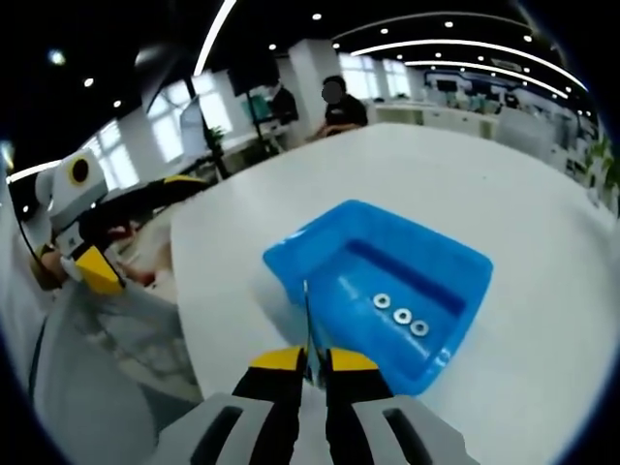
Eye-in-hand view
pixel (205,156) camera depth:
61.9 cm
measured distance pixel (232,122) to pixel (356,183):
372.9 cm
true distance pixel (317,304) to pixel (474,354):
15.7 cm
